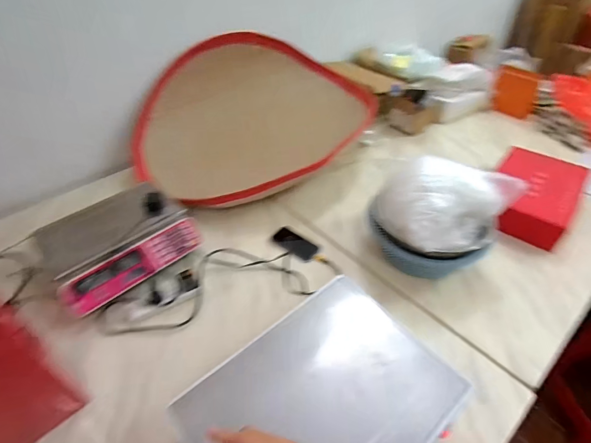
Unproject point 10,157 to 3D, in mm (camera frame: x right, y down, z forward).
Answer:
(-988, -220, 1186)

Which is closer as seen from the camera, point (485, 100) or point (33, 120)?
point (33, 120)

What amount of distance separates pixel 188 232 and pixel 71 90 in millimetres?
1047

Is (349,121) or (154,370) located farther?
(349,121)

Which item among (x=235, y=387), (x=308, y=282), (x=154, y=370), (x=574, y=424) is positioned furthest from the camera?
(x=574, y=424)

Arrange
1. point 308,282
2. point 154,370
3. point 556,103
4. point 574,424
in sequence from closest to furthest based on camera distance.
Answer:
point 154,370
point 308,282
point 574,424
point 556,103

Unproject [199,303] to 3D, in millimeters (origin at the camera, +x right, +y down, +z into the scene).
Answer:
(-237, 203, 848)

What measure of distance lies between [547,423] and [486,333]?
34.79 inches

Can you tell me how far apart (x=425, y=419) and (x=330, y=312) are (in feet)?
0.761

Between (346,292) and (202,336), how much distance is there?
0.357 metres

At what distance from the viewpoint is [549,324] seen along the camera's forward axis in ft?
2.661

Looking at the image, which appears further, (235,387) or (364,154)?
(364,154)

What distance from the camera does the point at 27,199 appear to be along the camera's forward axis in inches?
47.70

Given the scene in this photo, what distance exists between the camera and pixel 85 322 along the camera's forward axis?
785 mm

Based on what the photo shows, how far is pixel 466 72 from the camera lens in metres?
1.491

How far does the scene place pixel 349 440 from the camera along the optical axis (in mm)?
557

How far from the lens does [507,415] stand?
0.662m

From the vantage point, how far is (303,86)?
5.267ft

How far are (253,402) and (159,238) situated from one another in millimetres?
522

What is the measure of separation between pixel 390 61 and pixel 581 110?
32.04 inches

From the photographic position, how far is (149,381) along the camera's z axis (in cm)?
71.0

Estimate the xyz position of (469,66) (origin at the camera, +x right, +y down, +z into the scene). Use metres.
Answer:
(0.764, -0.680, 1.503)

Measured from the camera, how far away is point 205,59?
1352 mm
